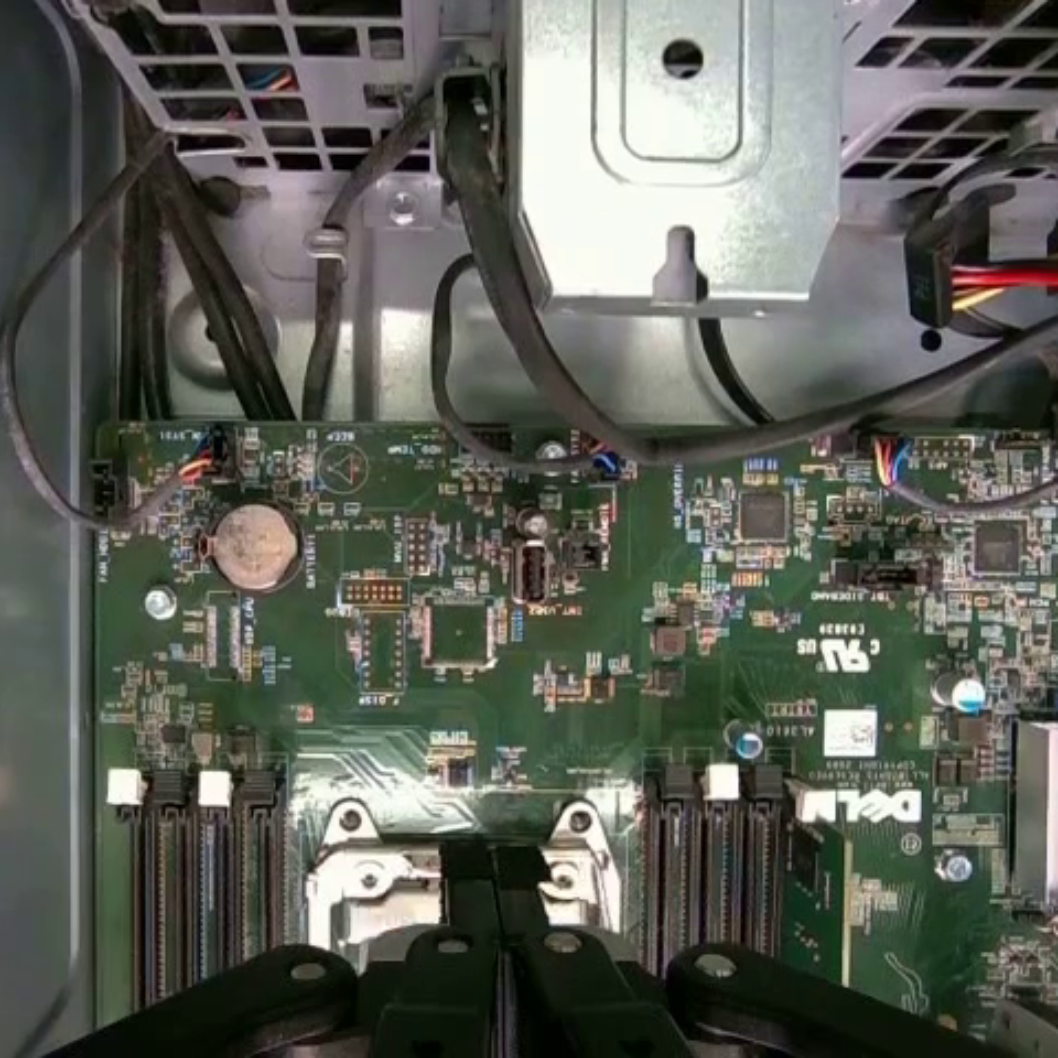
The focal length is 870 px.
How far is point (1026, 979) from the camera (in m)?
0.214
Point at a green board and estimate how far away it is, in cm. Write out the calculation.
Position in the image: (699, 607)
Opposite edges: (96, 630), (1011, 755)
Span in pixels = √((1011 − 96)² + (755 − 630)²) = 923 px
Actual span ≈ 22.7 cm
Depth = focal length × actual span / span in pixels = 870 × 22.7 / 923 = 21.4 cm
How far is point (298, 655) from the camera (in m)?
0.212
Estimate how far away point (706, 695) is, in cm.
21.3
